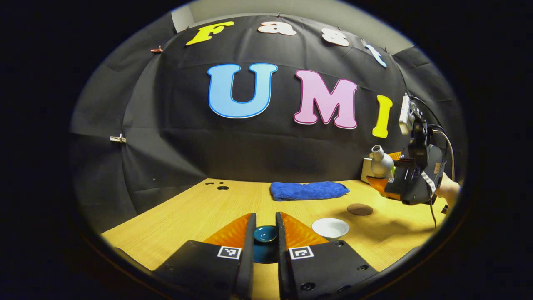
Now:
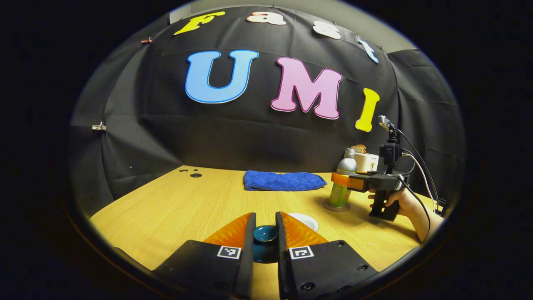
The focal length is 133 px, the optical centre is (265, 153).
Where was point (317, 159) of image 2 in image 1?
[339, 169]
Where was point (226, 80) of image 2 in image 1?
[250, 94]
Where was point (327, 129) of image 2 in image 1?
[347, 138]
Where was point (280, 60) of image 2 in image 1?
[298, 73]
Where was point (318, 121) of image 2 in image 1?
[338, 132]
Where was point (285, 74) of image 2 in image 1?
[304, 87]
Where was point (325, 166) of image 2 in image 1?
[346, 174]
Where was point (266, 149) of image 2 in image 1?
[291, 161]
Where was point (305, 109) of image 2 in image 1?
[326, 121]
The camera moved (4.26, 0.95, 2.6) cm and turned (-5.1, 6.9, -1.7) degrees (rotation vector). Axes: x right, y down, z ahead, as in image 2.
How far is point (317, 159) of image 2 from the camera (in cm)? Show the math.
Match in image 1: (339, 169)
Lens distortion: too large to triangulate
Depth by eye ≈ 68.6 cm
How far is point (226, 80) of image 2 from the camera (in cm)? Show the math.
Match in image 1: (250, 94)
Lens distortion: too large to triangulate
Depth by eye ≈ 48.6 cm
